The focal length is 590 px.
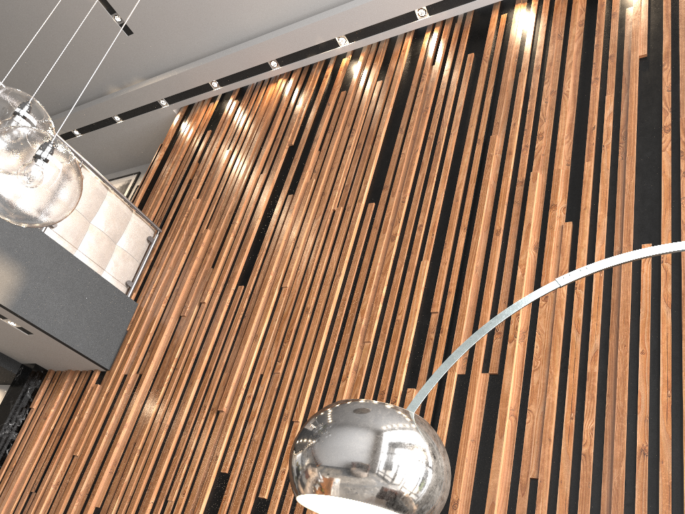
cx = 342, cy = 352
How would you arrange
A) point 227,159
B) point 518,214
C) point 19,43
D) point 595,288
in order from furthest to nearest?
1. point 19,43
2. point 227,159
3. point 518,214
4. point 595,288

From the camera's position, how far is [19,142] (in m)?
1.33

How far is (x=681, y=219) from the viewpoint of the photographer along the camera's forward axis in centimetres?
286

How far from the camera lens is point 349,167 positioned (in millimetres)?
4366

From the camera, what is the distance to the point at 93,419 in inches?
168

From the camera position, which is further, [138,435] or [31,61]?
[31,61]

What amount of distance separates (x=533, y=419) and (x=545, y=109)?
83.0 inches

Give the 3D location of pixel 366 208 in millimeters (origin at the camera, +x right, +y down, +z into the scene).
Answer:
(168, -993, 4040)

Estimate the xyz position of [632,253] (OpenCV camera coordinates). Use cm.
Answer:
(67, -23, 135)

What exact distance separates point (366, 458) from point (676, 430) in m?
1.96

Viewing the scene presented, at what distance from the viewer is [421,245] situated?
11.9ft

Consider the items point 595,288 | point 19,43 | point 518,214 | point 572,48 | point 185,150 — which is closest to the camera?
point 595,288

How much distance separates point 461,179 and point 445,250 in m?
0.56

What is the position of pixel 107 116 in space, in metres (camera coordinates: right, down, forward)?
(-2.63, -2.64, 6.56)

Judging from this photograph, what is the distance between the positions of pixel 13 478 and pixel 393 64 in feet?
14.4

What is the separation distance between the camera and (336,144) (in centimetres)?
457

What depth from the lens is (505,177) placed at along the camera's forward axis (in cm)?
353

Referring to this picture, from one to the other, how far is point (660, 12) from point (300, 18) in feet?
9.58

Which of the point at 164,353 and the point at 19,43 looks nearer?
the point at 164,353

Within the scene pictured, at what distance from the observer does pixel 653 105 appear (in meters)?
3.32

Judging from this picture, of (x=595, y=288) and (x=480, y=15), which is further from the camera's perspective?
(x=480, y=15)

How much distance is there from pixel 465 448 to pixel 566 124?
2111 millimetres

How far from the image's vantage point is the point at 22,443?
457 centimetres
